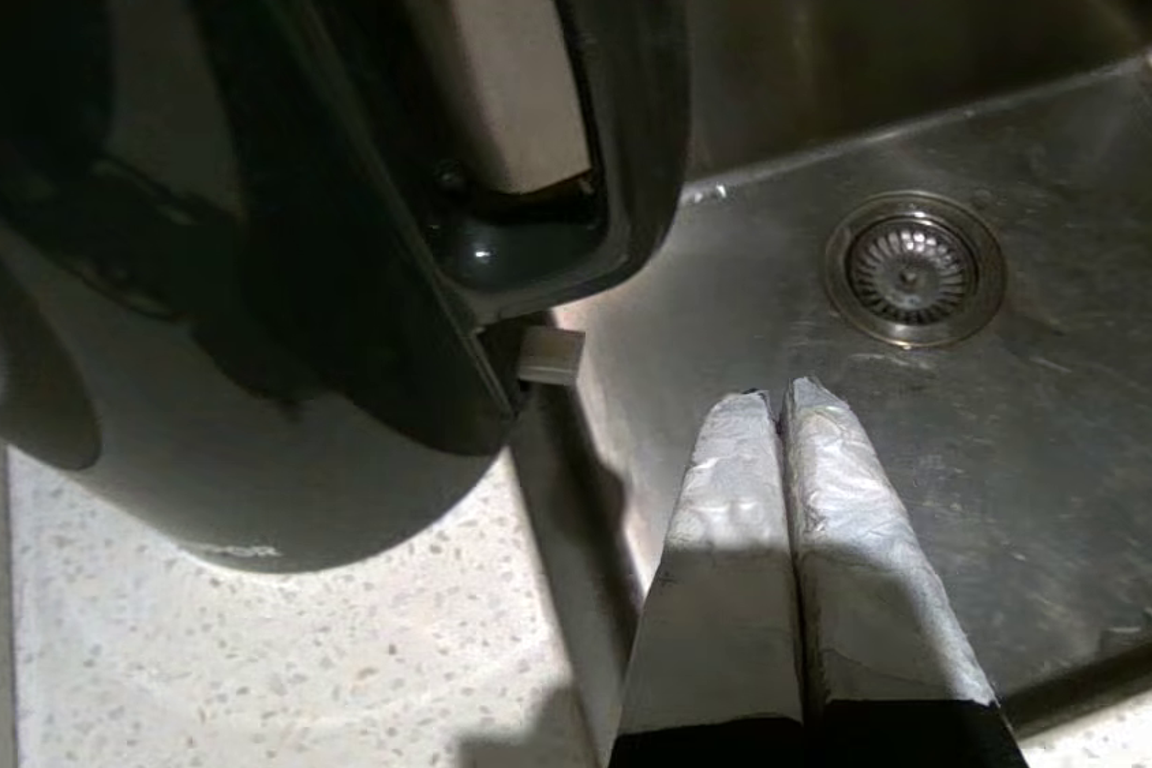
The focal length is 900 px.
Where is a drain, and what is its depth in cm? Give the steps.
Location: (916, 261)
Opposite edges: (826, 269), (1003, 269)
Apparent size = 1003 - 826 = 177 px
Real size ~ 11.5 cm
Distance from the camera = focal length * real size / apparent size = 900 * 11.5 / 177 = 58.5 cm
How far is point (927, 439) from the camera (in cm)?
53.4
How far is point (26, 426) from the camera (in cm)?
18.9
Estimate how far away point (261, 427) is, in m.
0.200
